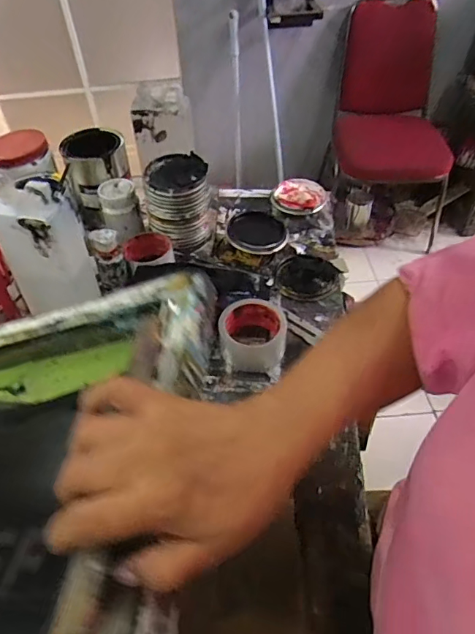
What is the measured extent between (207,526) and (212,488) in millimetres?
19

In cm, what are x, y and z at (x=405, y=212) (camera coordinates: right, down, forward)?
(77.7, -48.6, 219.3)

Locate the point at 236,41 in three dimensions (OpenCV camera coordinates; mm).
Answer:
(-4, -1071, 1778)

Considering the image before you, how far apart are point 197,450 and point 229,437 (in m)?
0.022

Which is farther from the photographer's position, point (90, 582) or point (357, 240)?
point (357, 240)

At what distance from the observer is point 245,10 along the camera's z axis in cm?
172.6

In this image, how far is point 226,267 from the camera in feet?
2.529

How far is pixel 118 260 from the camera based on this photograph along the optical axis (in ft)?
2.290

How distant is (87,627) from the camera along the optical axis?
22.9cm

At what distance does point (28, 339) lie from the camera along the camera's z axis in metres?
0.478

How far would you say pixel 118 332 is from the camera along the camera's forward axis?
0.458m

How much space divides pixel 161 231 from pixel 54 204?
22.1 cm

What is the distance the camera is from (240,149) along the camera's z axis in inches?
93.99

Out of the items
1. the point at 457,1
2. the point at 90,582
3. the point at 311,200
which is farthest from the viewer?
the point at 457,1

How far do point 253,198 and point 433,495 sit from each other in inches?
28.24

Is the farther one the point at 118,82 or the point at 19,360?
the point at 118,82

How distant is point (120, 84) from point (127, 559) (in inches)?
81.83

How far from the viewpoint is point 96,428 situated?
0.902 ft

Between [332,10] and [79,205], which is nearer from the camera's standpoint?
[79,205]

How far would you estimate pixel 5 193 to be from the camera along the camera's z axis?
22.32 inches

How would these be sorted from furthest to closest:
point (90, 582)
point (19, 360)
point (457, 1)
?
point (457, 1)
point (19, 360)
point (90, 582)

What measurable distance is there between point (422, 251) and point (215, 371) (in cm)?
171.0

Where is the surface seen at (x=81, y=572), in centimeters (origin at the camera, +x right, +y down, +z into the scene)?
(-7.9, 12.8, 24.0)
